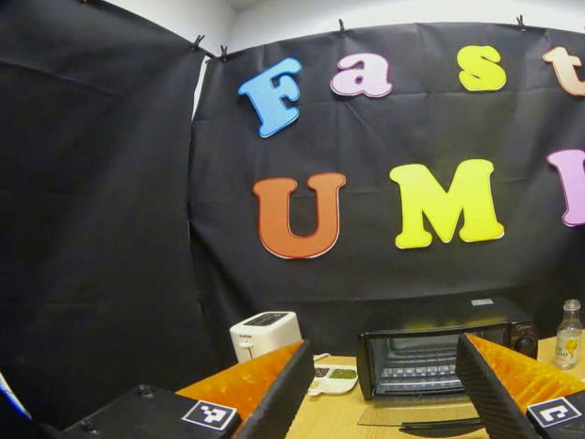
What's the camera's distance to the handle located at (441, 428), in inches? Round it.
It's 13 inches away.
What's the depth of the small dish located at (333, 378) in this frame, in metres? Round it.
0.61 metres or so.
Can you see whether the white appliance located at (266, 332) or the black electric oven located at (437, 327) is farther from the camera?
The white appliance sits farther back.
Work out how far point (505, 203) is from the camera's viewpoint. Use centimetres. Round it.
It's 70 centimetres away.
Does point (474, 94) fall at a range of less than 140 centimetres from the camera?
yes
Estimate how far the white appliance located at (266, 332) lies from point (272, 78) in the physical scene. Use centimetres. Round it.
~97 centimetres
